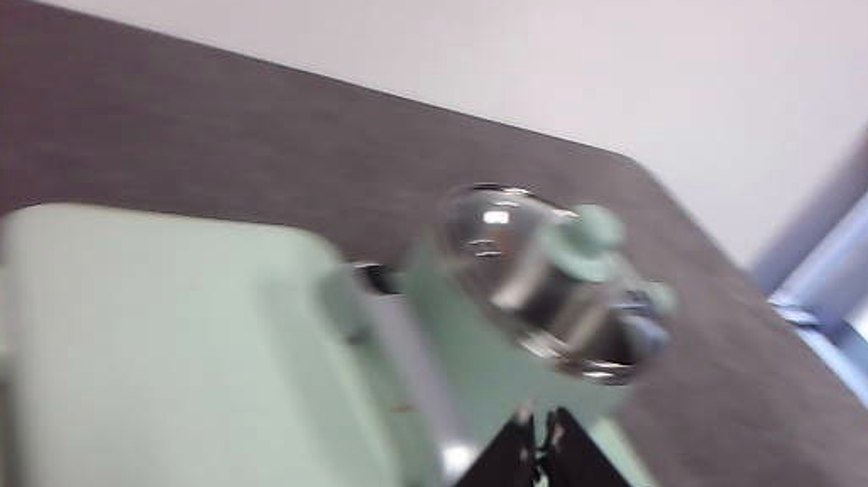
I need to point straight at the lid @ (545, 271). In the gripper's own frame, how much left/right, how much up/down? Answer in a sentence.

The sideways and vertical offset from the gripper's axis to the lid @ (545, 271) is 0.2 cm right and 9.1 cm down.

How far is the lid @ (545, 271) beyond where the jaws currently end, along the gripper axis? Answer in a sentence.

The lid @ (545, 271) lies ahead of the gripper tips, along the gripper axis, by 29.6 cm.

